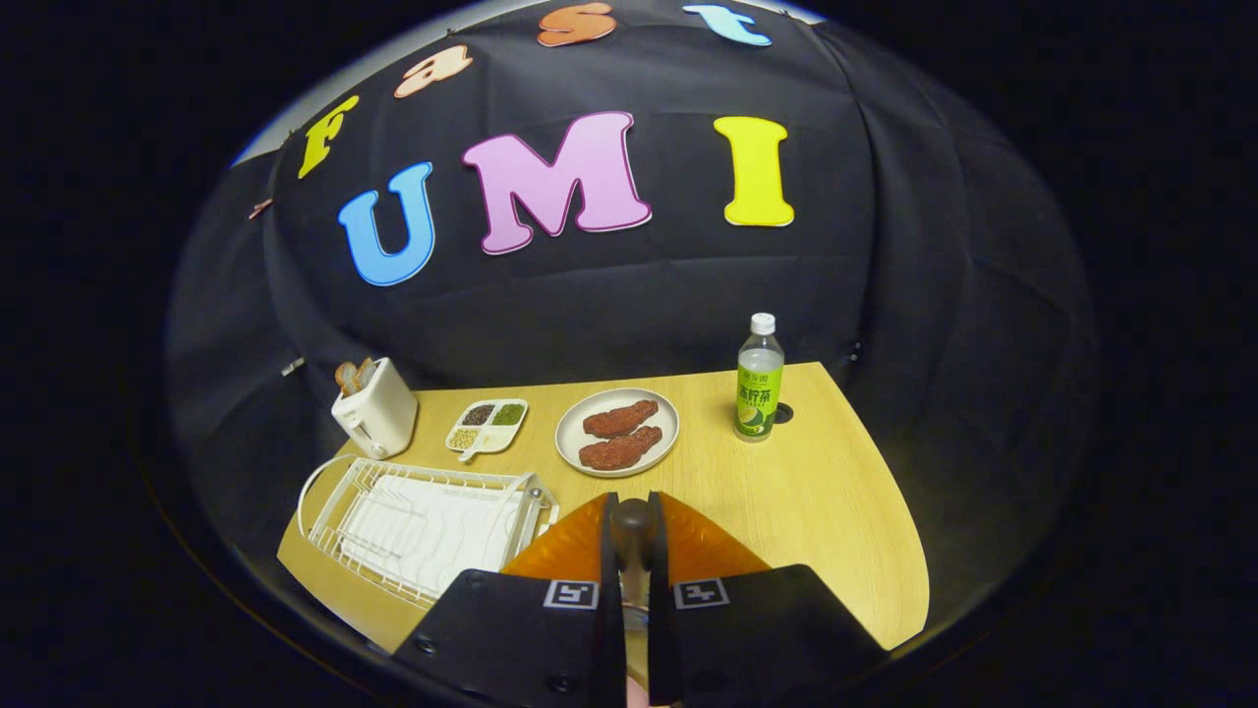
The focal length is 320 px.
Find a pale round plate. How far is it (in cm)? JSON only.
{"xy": [574, 439], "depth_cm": 49.7}
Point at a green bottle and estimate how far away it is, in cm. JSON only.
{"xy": [762, 357], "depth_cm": 36.9}
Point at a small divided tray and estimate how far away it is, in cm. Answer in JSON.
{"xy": [491, 434], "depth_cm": 52.5}
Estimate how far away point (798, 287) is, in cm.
63.3
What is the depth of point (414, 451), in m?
0.523
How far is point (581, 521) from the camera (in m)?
0.113
